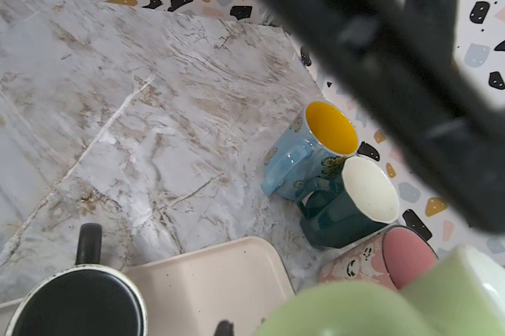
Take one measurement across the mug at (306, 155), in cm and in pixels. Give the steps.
Actual size ≈ 13.6 cm
Edges: (274, 192), (343, 114)
Size in pixels = √((343 - 274)² + (192 - 114)²) = 104 px
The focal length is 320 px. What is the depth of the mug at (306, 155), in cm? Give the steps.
Depth = focal length × actual size / size in pixels = 320 × 13.6 / 104 = 41.8 cm
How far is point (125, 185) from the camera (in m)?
0.363
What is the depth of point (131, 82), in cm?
44.8
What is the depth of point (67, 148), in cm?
35.6
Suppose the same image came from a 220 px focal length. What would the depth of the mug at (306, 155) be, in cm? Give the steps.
Depth = focal length × actual size / size in pixels = 220 × 13.6 / 104 = 28.8 cm
